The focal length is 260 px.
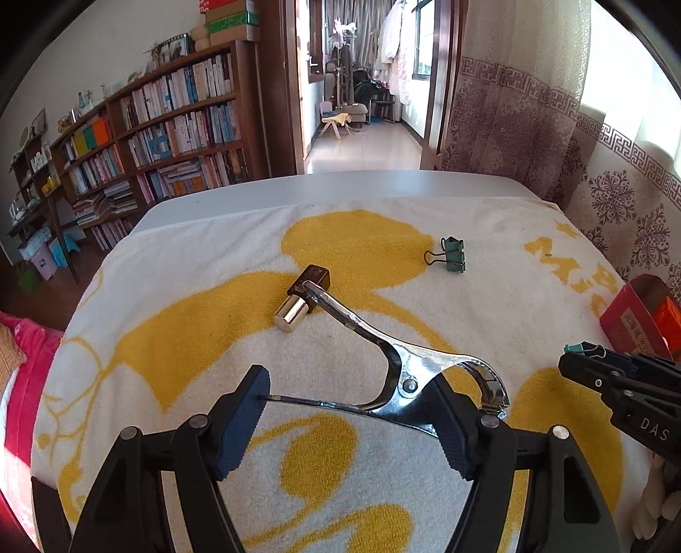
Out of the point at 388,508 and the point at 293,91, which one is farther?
the point at 293,91

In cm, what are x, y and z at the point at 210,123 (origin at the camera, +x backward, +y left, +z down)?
(-91.7, 63.8, -83.9)

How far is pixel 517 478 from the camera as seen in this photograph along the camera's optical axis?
108 mm

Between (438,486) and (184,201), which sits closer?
(438,486)

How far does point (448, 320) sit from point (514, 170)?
48.4 centimetres

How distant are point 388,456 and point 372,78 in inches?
176.74

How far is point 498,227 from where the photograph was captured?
0.294m

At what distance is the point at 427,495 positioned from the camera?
112 millimetres

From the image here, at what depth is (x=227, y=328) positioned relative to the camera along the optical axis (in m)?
0.193

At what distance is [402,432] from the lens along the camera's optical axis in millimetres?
140

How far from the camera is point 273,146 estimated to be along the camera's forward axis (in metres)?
1.181

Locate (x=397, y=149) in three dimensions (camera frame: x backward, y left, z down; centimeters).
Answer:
(-263.8, -61.0, -173.5)

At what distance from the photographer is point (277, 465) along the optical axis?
126 millimetres

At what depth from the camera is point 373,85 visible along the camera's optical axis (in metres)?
3.023

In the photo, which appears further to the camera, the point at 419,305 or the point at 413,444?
the point at 419,305

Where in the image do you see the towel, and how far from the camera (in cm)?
(489,238), 27.6 cm

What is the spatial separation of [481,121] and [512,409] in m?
0.543

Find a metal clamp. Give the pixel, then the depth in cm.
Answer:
(408, 383), 9.8 cm

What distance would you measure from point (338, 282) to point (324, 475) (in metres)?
0.155
